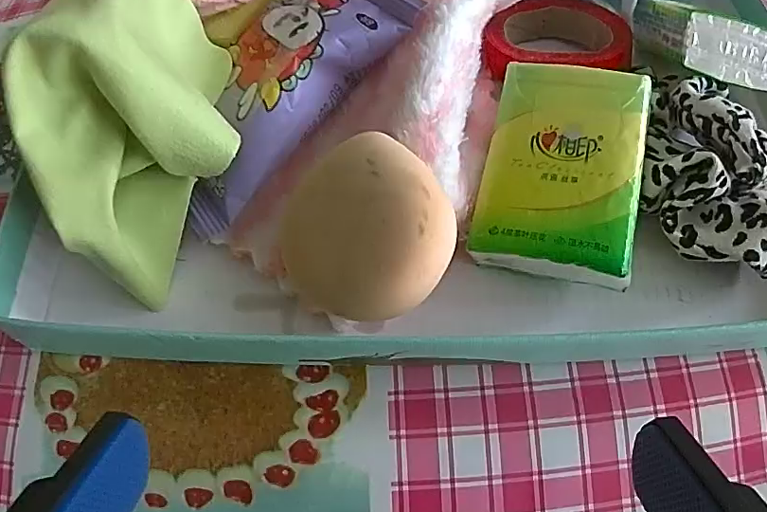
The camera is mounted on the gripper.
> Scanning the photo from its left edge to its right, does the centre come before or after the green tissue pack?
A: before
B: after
A: before
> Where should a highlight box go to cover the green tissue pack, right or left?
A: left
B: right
B: right
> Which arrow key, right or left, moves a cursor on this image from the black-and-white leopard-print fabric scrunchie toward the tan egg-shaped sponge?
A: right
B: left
B: left
